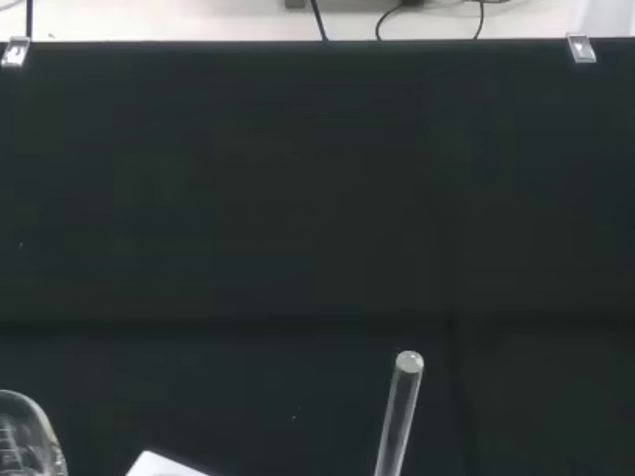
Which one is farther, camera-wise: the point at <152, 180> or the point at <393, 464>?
point at <152, 180>
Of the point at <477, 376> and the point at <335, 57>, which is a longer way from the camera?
point at <335, 57>
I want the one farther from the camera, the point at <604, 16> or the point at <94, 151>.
point at <604, 16>
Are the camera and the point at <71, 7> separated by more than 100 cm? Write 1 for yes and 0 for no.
1
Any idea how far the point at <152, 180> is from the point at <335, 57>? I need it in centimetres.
22.3
